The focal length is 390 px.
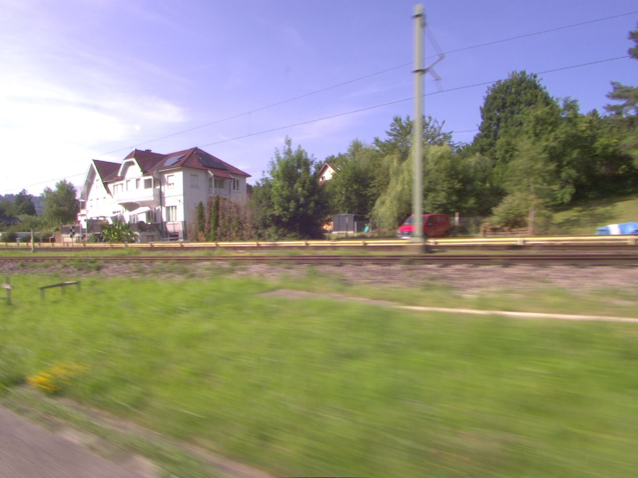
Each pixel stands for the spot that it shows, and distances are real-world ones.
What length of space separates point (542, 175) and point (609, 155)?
11933 millimetres

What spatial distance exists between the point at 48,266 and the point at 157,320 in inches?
461

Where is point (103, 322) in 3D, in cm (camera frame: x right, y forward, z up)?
(-339, 618, -126)

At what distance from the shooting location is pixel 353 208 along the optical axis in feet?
157

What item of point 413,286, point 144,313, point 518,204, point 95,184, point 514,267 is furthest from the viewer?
point 95,184

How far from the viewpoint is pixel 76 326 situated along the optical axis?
586cm

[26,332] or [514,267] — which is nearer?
[26,332]

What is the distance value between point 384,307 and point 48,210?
83275 millimetres

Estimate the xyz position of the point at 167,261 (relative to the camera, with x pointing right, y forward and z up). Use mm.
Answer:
(-5079, 13171, -723)

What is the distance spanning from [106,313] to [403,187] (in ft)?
96.8

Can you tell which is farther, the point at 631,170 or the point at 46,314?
the point at 631,170

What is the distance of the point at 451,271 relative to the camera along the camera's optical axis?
318 inches

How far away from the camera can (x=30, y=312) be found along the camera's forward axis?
24.6 ft

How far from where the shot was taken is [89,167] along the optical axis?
59.1 metres

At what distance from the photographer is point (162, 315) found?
250 inches

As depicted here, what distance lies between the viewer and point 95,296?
28.3 feet

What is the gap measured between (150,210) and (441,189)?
120 ft

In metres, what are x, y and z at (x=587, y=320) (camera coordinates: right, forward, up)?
(3.25, 4.68, -0.95)

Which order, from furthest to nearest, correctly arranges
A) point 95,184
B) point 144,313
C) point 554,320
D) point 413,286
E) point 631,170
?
point 95,184, point 631,170, point 413,286, point 144,313, point 554,320

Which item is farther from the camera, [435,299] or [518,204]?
[518,204]

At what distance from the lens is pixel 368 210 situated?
45571 millimetres

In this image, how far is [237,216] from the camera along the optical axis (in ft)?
106

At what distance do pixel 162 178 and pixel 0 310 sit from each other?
143ft
